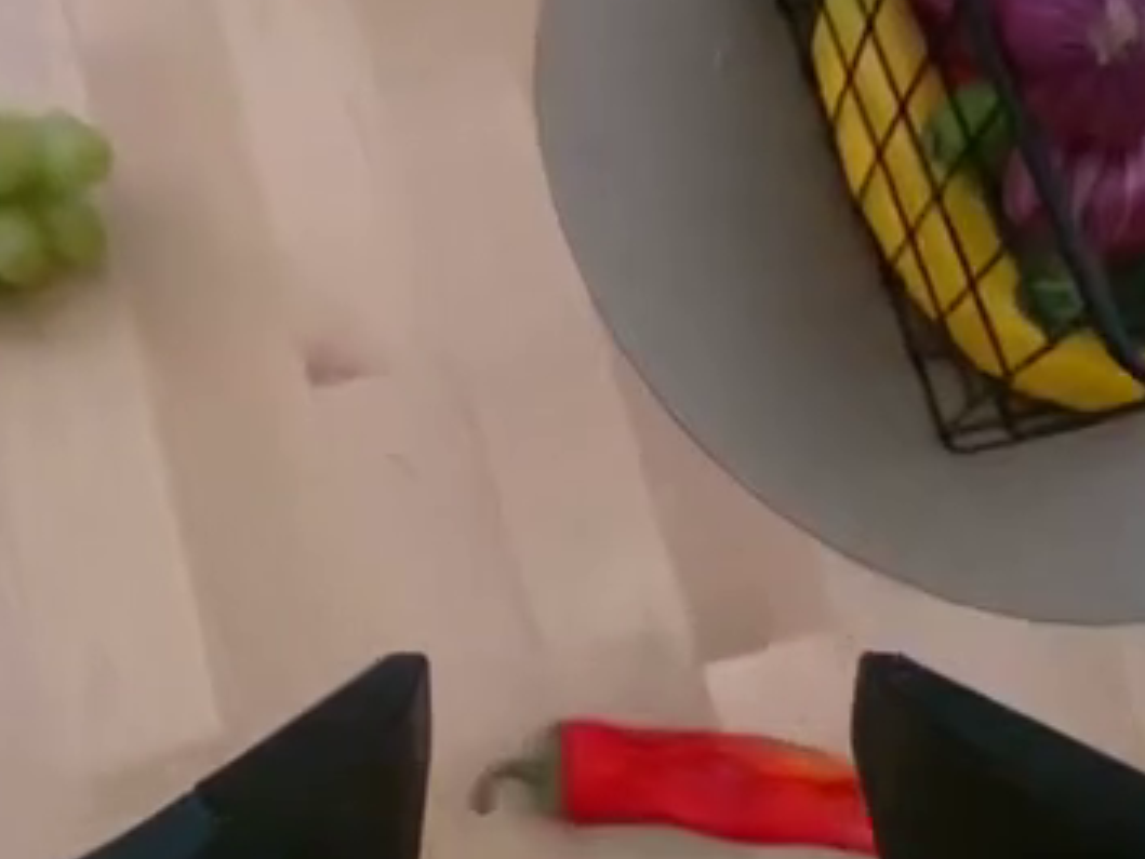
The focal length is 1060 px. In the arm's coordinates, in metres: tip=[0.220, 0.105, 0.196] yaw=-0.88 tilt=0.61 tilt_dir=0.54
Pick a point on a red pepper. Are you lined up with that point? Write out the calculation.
Red pepper: pixel (744, 789)
Where the gripper would land if lowered straight down: (517, 755)
Error right in the picture ≈ 0.063 m
Error up in the picture ≈ -0.009 m
Picture right, in the arm's axes = (cos(yaw), sin(yaw)) = (cos(-0.88), sin(-0.88)) = (0.637, -0.771)
Picture up, in the arm's axes = (-sin(yaw), cos(yaw)) = (0.771, 0.637)
Move = error right × picture right + error up × picture up = 0.063 × (0.637, -0.771) + (-0.009) × (0.771, 0.637) = (0.033, -0.054) m
Target = tip + move = (0.220, 0.105) + (0.033, -0.054) = (0.253, 0.051) m
Distance to move = √(0.033² + (-0.054)²) = 0.063 m
Lined up (within 0.02 m)? 0.063 ≥ 0.02, so no
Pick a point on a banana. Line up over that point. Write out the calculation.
Banana: pixel (1062, 371)
Where the gripper would land if lowered straight down: (517, 755)
Error right in the picture ≈ 0.171 m
Error up in the picture ≈ 0.121 m
Picture right, in the arm's axes = (cos(yaw), sin(yaw)) = (cos(-0.88), sin(-0.88)) = (0.637, -0.771)
Picture up, in the arm's axes = (-sin(yaw), cos(yaw)) = (0.771, 0.637)
Move = error right × picture right + error up × picture up = 0.171 × (0.637, -0.771) + 0.121 × (0.771, 0.637) = (0.202, -0.055) m
Target = tip + move = (0.220, 0.105) + (0.202, -0.055) = (0.422, 0.050) m
Distance to move = √(0.202² + (-0.055)²) = 0.209 m
Lined up before the move (within 0.02 m)? 0.209 ≥ 0.02, so no
